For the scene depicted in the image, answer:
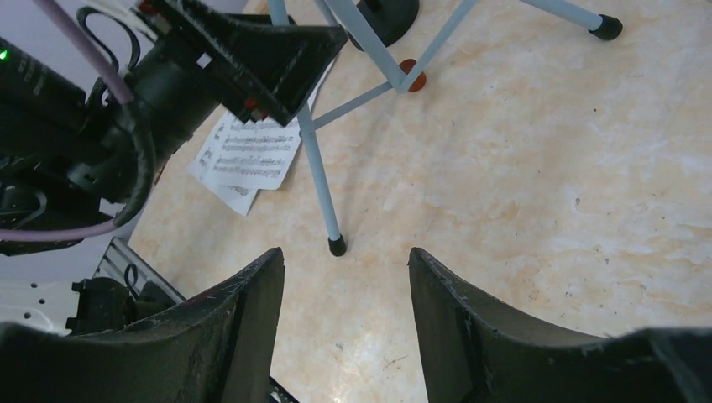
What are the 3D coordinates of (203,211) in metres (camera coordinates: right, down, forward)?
(-0.264, 0.012, 0.626)

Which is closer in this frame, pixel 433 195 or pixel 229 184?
pixel 433 195

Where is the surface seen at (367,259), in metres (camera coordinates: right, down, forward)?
(0.013, 0.064, 0.420)

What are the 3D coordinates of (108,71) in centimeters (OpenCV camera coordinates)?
(-13.5, -7.2, 19.6)

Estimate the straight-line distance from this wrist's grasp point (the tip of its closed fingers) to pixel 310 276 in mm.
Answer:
320

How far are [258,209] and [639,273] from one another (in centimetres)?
46.0

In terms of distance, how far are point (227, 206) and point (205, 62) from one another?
380 millimetres

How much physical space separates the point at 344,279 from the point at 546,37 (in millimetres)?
349

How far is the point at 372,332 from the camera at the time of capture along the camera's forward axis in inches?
15.26

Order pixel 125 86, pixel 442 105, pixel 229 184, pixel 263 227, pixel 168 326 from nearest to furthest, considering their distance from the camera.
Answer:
1. pixel 168 326
2. pixel 125 86
3. pixel 442 105
4. pixel 263 227
5. pixel 229 184

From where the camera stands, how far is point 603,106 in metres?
0.336

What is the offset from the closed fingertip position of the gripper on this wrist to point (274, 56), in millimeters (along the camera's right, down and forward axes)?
(-50, -119, 92)

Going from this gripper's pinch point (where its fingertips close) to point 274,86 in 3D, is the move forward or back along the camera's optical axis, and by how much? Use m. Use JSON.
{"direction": "forward", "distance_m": 0.099}

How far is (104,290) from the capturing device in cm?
47.8

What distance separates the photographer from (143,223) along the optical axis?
28.41 inches

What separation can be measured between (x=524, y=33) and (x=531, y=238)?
0.777ft

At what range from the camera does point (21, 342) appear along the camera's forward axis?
0.034 m

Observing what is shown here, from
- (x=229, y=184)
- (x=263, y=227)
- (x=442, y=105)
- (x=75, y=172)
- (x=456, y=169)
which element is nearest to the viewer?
(x=75, y=172)

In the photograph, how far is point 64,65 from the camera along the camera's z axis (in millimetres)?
633

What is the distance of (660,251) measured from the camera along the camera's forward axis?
28.0 centimetres

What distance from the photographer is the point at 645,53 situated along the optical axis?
0.332m

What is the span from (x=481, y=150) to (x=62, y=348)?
0.393 meters

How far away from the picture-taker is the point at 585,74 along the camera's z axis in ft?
1.162

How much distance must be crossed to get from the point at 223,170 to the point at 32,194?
391 millimetres

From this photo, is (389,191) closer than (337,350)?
No

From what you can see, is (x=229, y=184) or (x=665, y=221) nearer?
(x=665, y=221)

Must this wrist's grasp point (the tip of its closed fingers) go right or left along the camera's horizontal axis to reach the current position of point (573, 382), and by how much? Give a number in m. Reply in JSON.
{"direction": "right", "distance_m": 0.032}
